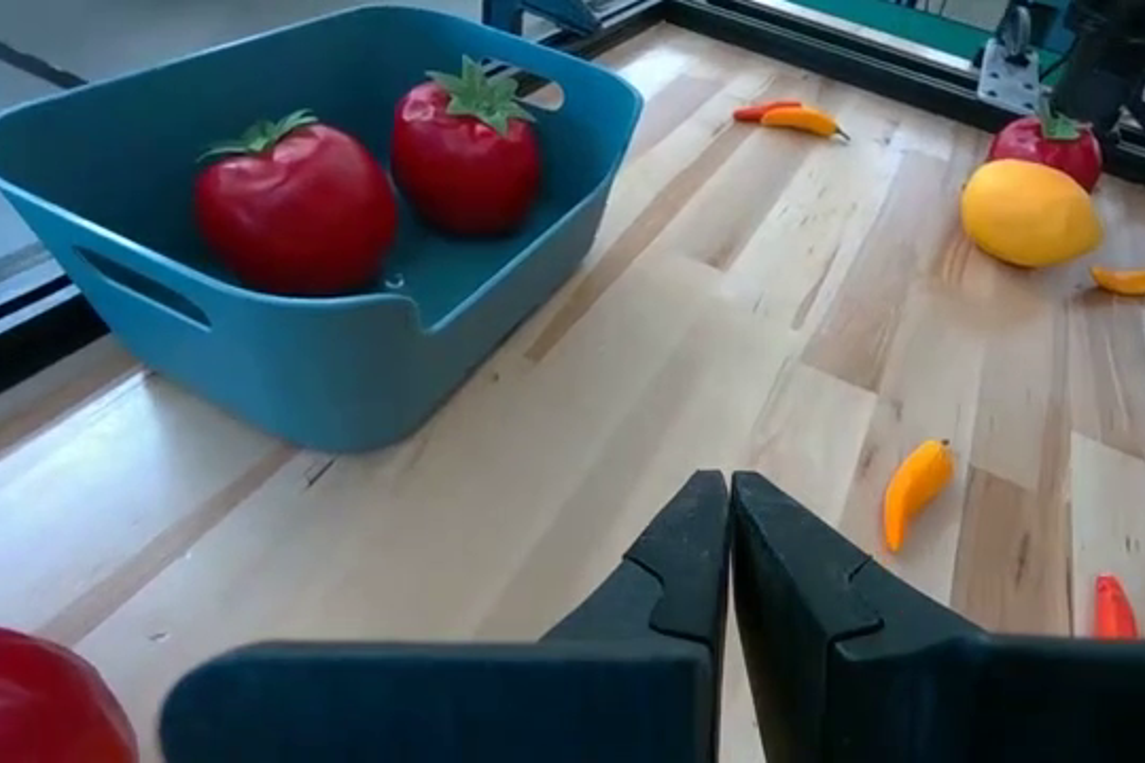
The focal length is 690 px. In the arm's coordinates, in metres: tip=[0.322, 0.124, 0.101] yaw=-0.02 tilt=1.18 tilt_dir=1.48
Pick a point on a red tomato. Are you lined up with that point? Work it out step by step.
Red tomato: pixel (295, 204)
Going straight down, the gripper lands at: (645, 760)
Error right in the picture ≈ -0.135 m
Error up in the picture ≈ 0.151 m
Picture right, in the arm's axes = (cos(yaw), sin(yaw)) = (cos(-0.02), sin(-0.02)) = (1.000, -0.020)
Picture up, in the arm's axes = (-sin(yaw), cos(yaw)) = (0.020, 1.000)
Move = error right * picture right + error up * picture up = -0.135 * (1.000, -0.020) + 0.151 * (0.020, 1.000) = (-0.132, 0.154) m
Target = tip + move = (0.322, 0.124) + (-0.132, 0.154) = (0.190, 0.278) m
Length of the move = sqrt((-0.132)^2 + 0.154^2) = 0.203 m
Lined up (within 0.02 m)? 0.203 >= 0.02, so no
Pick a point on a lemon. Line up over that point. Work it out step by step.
Lemon: pixel (1031, 221)
Going straight down, the gripper lands at: (645, 760)
Error right in the picture ≈ 0.207 m
Error up in the picture ≈ 0.278 m
Picture right, in the arm's axes = (cos(yaw), sin(yaw)) = (cos(-0.02), sin(-0.02)) = (1.000, -0.020)
Picture up, in the arm's axes = (-sin(yaw), cos(yaw)) = (0.020, 1.000)
Move = error right * picture right + error up * picture up = 0.207 * (1.000, -0.020) + 0.278 * (0.020, 1.000) = (0.213, 0.274) m
Target = tip + move = (0.322, 0.124) + (0.213, 0.274) = (0.535, 0.398) m
Length of the move = sqrt(0.213^2 + 0.274^2) = 0.347 m
Lined up before moving (within 0.02 m)? 0.347 >= 0.02, so no
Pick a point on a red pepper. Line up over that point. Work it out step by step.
Red pepper: pixel (747, 115)
Going straight down, the gripper lands at: (645, 760)
Error right in the picture ≈ 0.061 m
Error up in the picture ≈ 0.430 m
Picture right, in the arm's axes = (cos(yaw), sin(yaw)) = (cos(-0.02), sin(-0.02)) = (1.000, -0.020)
Picture up, in the arm's axes = (-sin(yaw), cos(yaw)) = (0.020, 1.000)
Move = error right * picture right + error up * picture up = 0.061 * (1.000, -0.020) + 0.430 * (0.020, 1.000) = (0.070, 0.429) m
Target = tip + move = (0.322, 0.124) + (0.070, 0.429) = (0.392, 0.553) m
Length of the move = sqrt(0.070^2 + 0.429^2) = 0.435 m
Lined up before moving (within 0.02 m)? 0.435 >= 0.02, so no
